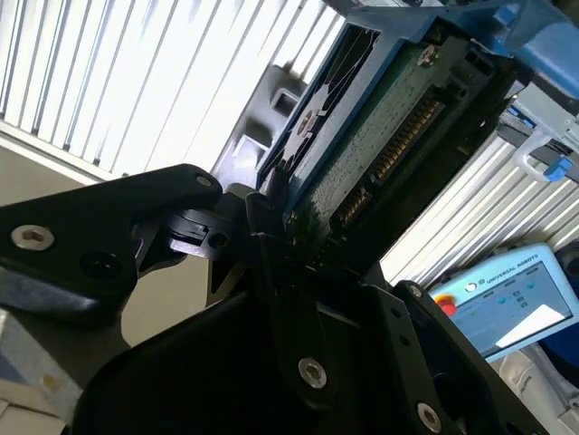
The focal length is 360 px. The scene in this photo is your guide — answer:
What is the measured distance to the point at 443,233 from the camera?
1.793 feet

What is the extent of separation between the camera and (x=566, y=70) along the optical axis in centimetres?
7.1

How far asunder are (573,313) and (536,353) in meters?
0.441

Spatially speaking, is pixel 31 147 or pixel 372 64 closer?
pixel 372 64

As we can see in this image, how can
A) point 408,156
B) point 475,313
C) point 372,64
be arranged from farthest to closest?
point 475,313, point 372,64, point 408,156

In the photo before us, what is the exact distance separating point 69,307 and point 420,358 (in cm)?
7.6

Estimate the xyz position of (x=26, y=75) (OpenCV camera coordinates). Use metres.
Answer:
(-0.320, -0.172, 0.435)

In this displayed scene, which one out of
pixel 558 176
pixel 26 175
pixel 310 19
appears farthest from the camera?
pixel 26 175

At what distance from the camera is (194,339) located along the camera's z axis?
7.1 cm

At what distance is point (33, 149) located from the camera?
1.600ft

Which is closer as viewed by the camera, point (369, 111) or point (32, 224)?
point (32, 224)

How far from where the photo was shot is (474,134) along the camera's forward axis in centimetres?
8.7

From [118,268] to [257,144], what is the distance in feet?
1.273

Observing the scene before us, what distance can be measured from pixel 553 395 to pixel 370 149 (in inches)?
44.26

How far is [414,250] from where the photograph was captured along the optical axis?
0.564m

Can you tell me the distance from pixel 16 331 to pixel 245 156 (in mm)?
424

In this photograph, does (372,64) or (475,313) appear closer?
(372,64)

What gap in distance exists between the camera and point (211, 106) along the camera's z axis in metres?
0.451

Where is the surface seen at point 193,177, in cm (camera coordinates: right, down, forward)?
(-2.9, -1.2, 11.0)

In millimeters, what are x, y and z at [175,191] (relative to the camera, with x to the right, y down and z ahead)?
(-31, -7, 100)

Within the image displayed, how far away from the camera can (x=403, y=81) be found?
0.320 ft

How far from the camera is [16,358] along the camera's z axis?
2.46 inches
